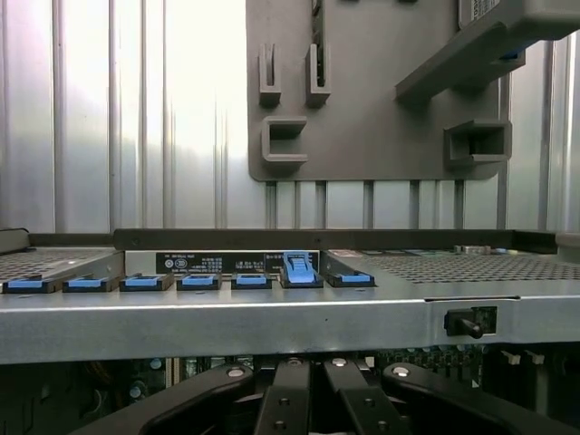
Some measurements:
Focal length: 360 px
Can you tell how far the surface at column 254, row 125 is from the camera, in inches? 11.2 in
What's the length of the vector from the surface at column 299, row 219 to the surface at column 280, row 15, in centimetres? 16.3 cm
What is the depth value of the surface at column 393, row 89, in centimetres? 29.3 cm
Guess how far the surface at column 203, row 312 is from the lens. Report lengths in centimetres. 11.5 cm
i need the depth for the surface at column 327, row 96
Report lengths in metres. 0.269 m
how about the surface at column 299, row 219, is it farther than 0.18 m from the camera yes
